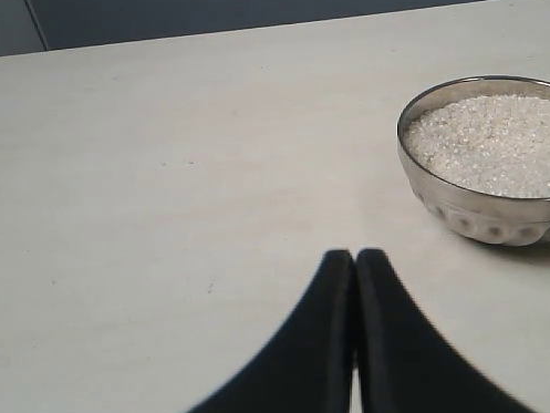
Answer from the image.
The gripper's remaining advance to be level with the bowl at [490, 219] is 159 mm.
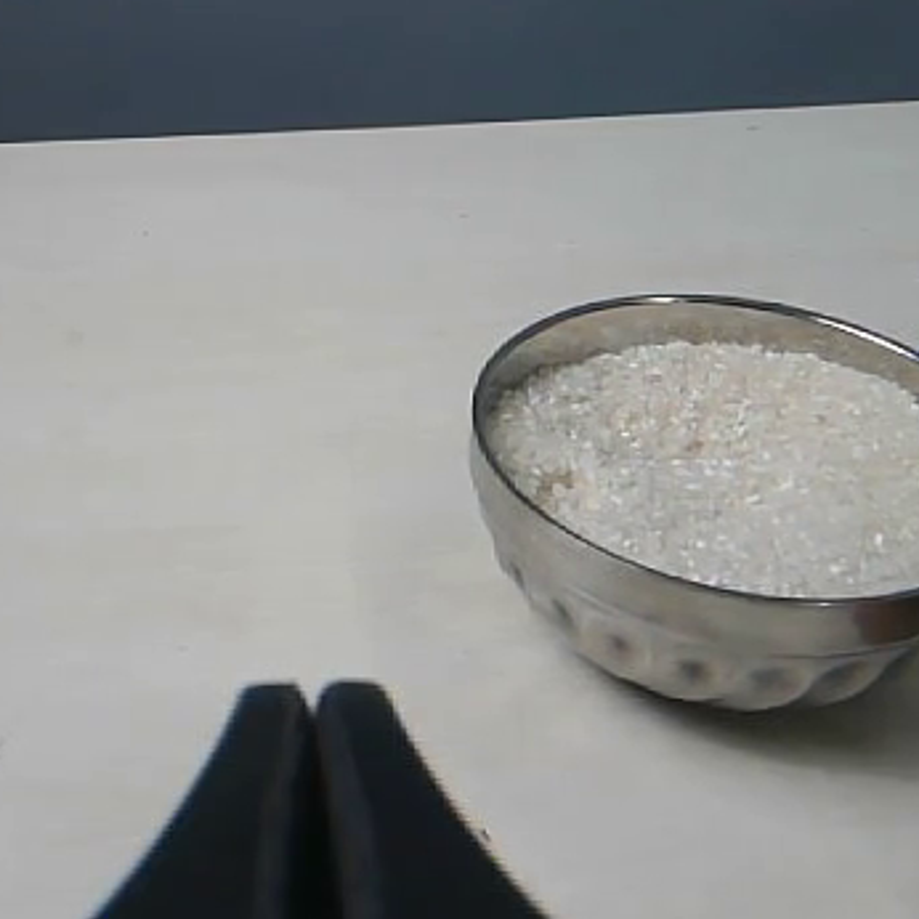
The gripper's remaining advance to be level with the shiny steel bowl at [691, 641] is 155 mm.
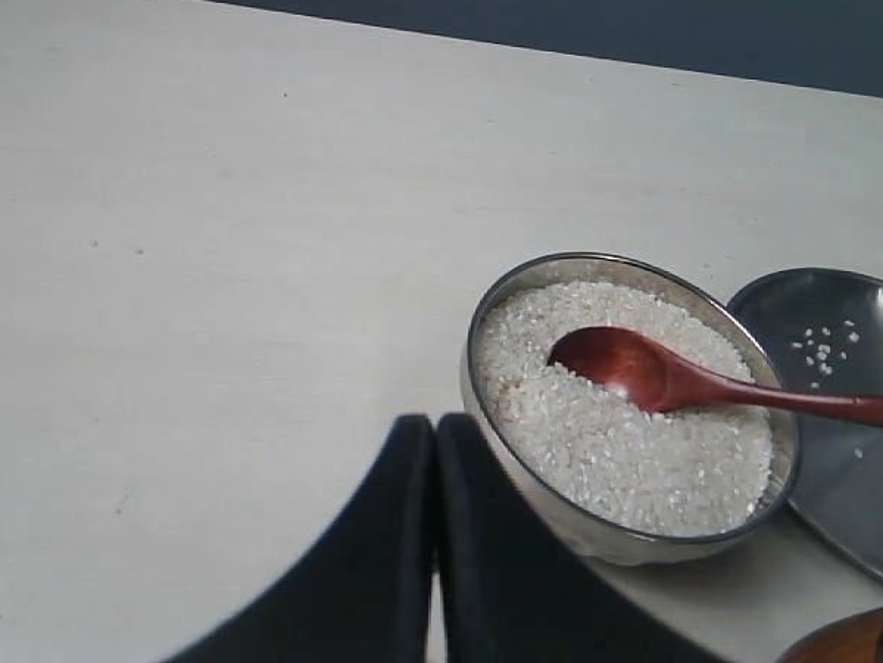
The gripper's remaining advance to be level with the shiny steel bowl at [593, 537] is 99 mm.
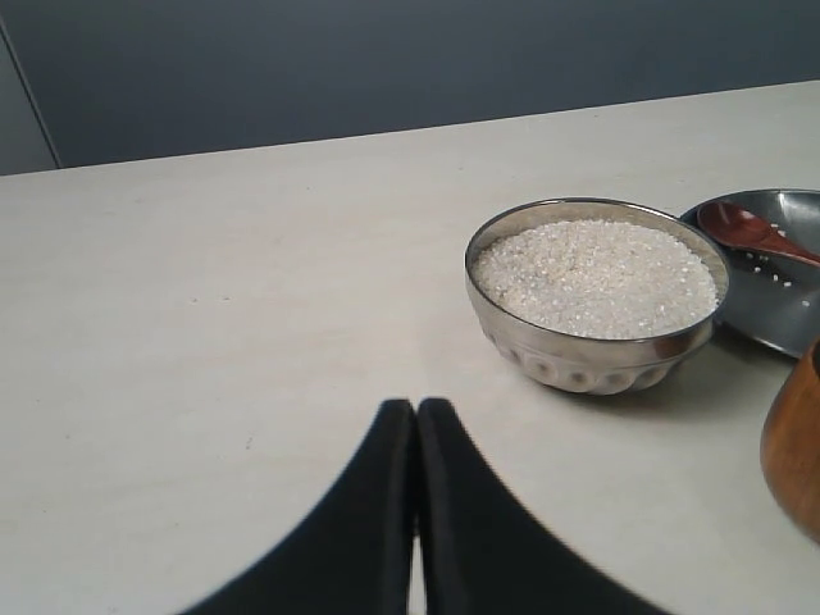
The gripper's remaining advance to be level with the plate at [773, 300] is 267 mm.
